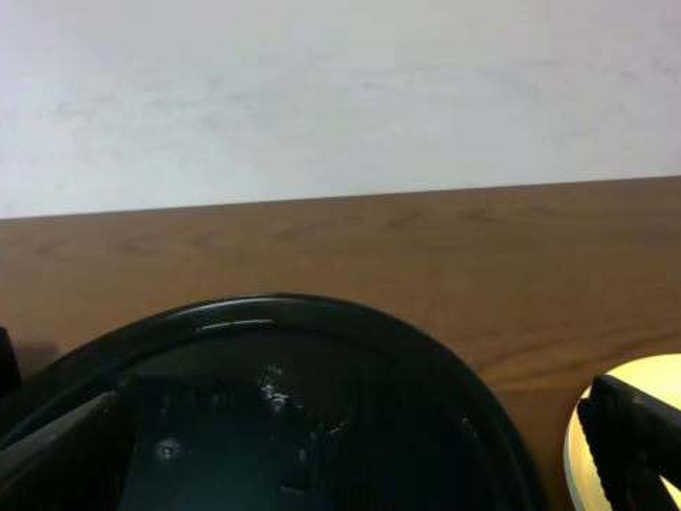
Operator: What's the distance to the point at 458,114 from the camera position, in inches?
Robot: 21.7 in
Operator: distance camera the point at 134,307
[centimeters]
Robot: 44.2 cm
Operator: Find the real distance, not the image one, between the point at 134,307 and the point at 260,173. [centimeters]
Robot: 24.4 cm
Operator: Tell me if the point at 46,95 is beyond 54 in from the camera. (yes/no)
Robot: no
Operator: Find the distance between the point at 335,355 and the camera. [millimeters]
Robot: 350 mm
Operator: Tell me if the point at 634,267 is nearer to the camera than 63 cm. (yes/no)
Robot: yes
